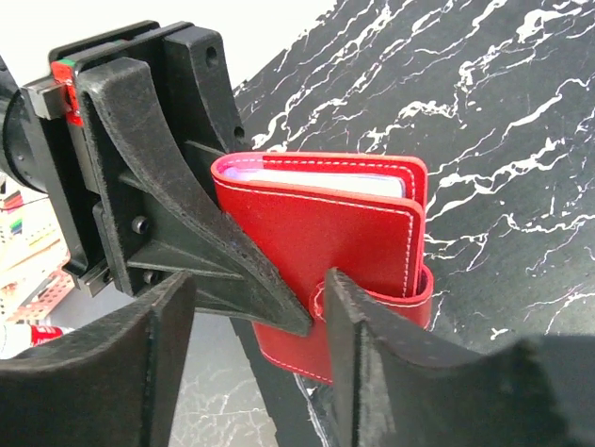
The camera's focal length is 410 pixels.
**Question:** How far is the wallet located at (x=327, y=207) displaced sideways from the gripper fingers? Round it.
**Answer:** Roughly 2cm to the right.

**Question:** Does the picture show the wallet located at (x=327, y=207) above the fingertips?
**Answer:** Yes.

